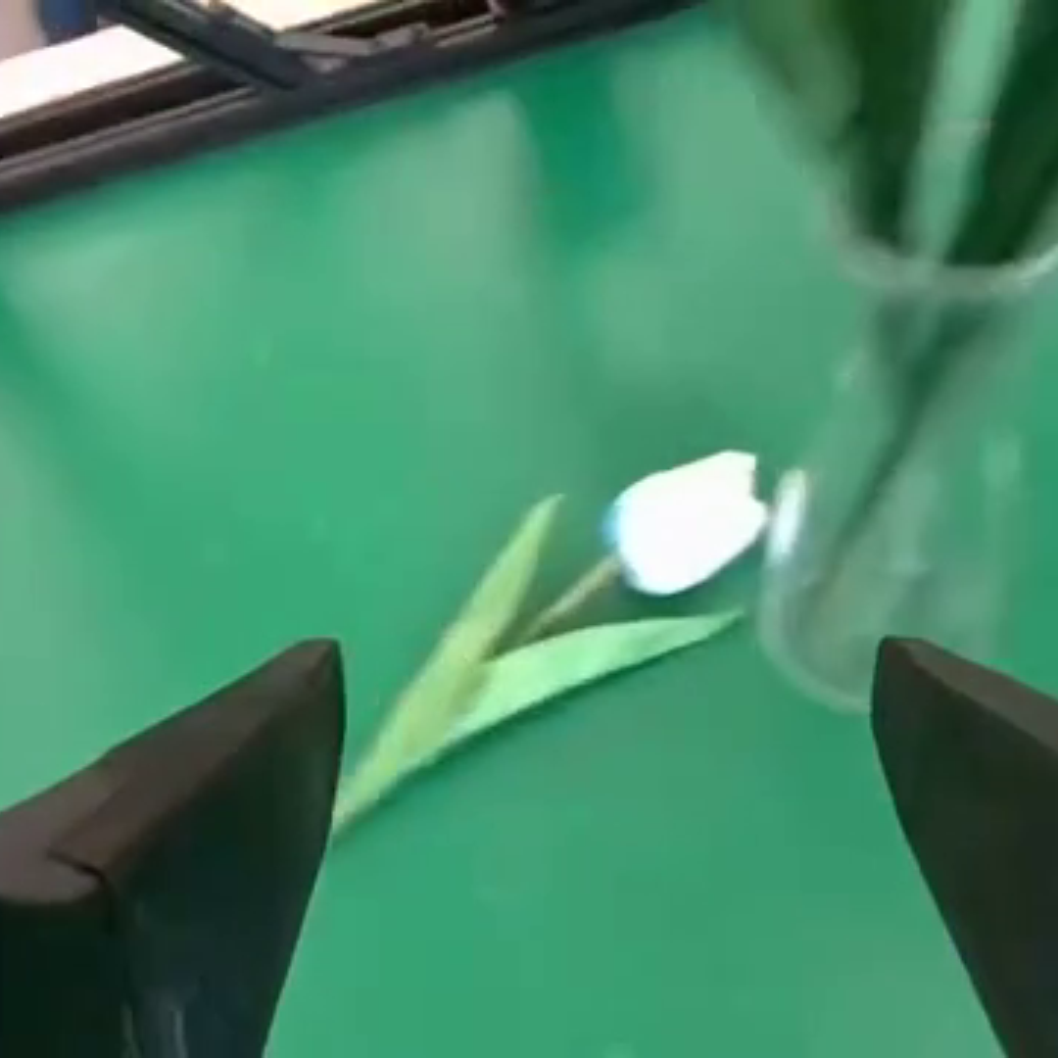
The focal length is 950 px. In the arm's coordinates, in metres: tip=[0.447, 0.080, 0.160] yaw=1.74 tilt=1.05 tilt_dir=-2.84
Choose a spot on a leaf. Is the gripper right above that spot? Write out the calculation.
Leaf: pixel (433, 703)
Where the gripper would land: (699, 996)
Gap right in the image ≈ -0.062 m
Gap up in the image ≈ 0.070 m
Image right, in the arm's axes = (cos(yaw), sin(yaw)) = (cos(1.74), sin(1.74)) = (-0.168, 0.986)
Image up, in the arm's axes = (-sin(yaw), cos(yaw)) = (-0.986, -0.168)
Move = gap right · image right + gap up · image up = -0.062 · (-0.168, 0.986) + 0.070 · (-0.986, -0.168) = (-0.059, -0.073) m
Target = tip + move = (0.447, 0.080) + (-0.059, -0.073) = (0.388, 0.007) m
Length of the move = √((-0.059)² + (-0.073)²) = 0.094 m
Lined up (within 0.02 m)? 0.094 ≥ 0.02, so no
